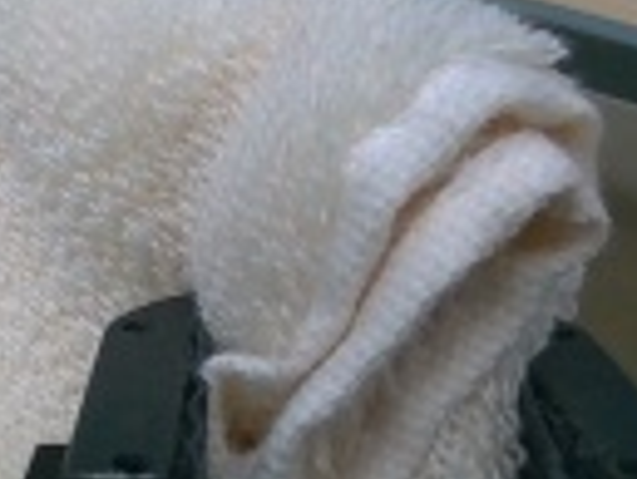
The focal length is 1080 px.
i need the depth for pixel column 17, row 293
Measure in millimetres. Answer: About 122 millimetres
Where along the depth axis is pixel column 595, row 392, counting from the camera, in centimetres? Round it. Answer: About 9 centimetres
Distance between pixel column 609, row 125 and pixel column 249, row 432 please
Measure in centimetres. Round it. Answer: About 11 centimetres
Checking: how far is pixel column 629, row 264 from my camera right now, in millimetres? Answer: About 190 millimetres
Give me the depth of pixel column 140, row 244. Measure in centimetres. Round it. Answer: About 11 centimetres
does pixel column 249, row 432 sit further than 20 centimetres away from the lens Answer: No
